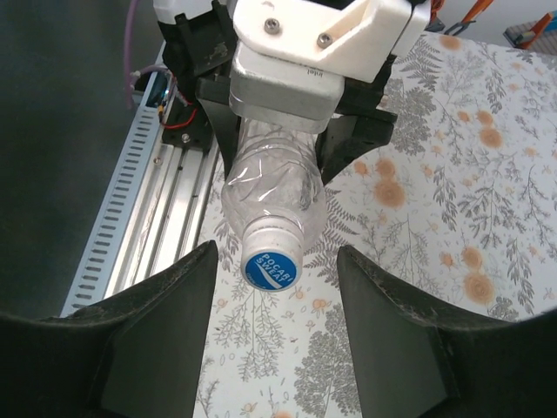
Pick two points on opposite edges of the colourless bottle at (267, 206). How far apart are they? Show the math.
Physical span ≈ 6.5 cm
Endpoints: (221, 195), (326, 222)
Span in the image = √((326 − 221)² + (222 − 195)²) = 108 px
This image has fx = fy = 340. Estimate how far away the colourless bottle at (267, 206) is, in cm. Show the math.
Distance = focal length × physical span / span in the image = 340 × 6.5 / 108 = 20.5 cm
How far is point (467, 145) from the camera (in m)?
0.552
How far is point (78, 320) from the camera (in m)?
0.067
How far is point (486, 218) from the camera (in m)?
0.501
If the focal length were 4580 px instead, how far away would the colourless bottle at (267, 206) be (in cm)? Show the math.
Distance = focal length × physical span / span in the image = 4580 × 6.5 / 108 = 275.6 cm
